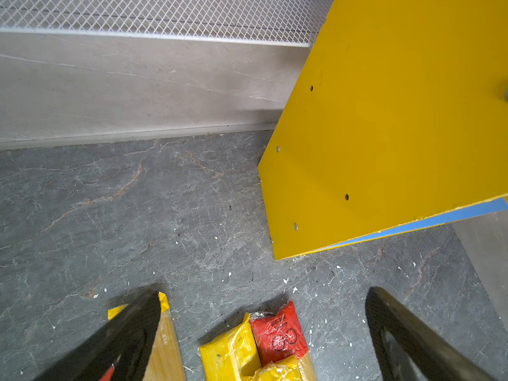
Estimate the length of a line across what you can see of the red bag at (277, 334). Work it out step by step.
Actual size ≈ 8.0 cm
Opposite edges: (256, 342), (300, 327)
Size in pixels = sqrt((300 - 256)^2 + (342 - 327)^2) = 46 px
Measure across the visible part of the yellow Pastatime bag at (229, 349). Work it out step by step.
Actual size ≈ 8.7 cm
Opposite edges: (201, 356), (255, 344)
Size in pixels = sqrt((255 - 201)^2 + (356 - 344)^2) = 55 px
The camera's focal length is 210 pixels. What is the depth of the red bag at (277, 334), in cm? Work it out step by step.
Depth = focal length * actual size / size in pixels = 210 * 8.0 / 46 = 36.5 cm
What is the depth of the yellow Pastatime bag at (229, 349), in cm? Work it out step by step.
Depth = focal length * actual size / size in pixels = 210 * 8.7 / 55 = 33.2 cm
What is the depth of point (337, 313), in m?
0.429
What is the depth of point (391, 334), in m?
0.079
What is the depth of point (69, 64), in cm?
32.0
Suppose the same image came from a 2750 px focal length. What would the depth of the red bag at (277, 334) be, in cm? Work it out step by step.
Depth = focal length * actual size / size in pixels = 2750 * 8.0 / 46 = 478.3 cm
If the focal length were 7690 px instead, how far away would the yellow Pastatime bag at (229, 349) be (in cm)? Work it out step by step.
Depth = focal length * actual size / size in pixels = 7690 * 8.7 / 55 = 1216.4 cm
